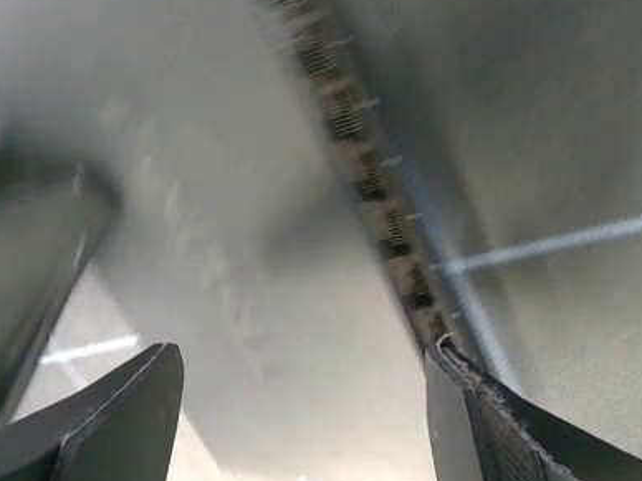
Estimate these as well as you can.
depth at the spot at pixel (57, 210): 0.163 metres
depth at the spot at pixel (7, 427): 0.088 metres
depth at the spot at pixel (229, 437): 0.258 metres
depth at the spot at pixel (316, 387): 0.211 metres
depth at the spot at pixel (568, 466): 0.077 metres
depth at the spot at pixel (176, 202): 0.200 metres
